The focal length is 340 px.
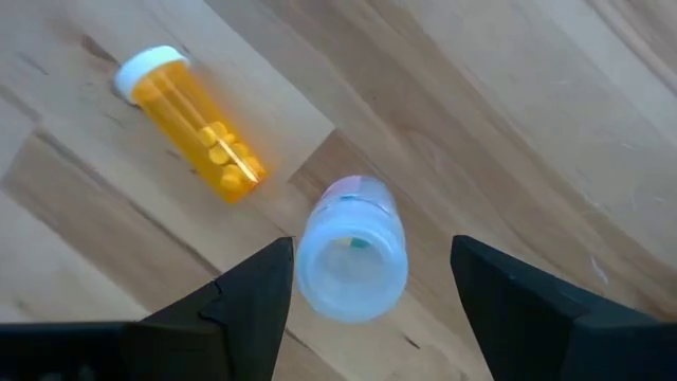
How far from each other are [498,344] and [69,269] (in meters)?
0.194

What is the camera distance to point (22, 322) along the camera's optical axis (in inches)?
6.90

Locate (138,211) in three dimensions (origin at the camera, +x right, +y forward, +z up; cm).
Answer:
(-9.7, 16.0, -0.9)

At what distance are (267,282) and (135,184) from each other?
0.114 metres

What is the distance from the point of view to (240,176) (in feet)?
0.469

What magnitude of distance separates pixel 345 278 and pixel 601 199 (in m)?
0.120

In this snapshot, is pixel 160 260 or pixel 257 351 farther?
pixel 160 260

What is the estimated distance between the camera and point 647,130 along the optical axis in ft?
0.457

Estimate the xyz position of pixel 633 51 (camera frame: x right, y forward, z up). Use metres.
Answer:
(0.113, 0.134, 0.055)

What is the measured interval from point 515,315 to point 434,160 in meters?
0.084

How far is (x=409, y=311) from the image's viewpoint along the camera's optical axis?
6.37 inches

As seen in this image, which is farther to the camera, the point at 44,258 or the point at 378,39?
the point at 44,258

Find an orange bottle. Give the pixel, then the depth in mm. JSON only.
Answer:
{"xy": [196, 121], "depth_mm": 139}

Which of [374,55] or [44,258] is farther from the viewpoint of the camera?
[44,258]

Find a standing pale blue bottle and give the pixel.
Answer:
[352, 249]

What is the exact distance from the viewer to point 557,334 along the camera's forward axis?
0.201ft

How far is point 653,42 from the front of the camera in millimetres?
133

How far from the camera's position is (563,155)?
0.470ft

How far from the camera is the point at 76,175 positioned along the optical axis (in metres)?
0.158
